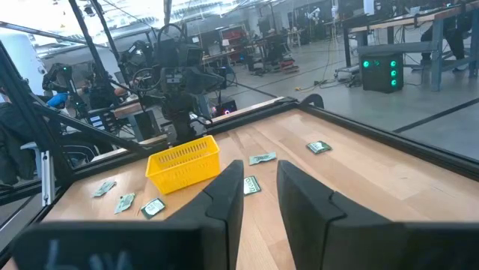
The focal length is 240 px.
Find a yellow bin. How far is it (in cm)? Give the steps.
Position in the image: (182, 166)
Endpoints: (149, 178), (219, 153)
Size in pixels = √((219 - 149)² + (178 - 153)²) = 74 px
True size ≈ 14.4 cm
Depth = focal length · true size / size in pixels = 240 · 14.4 / 74 = 46.7 cm
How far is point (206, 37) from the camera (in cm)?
411.2
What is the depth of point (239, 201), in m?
0.080
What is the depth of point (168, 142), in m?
0.715
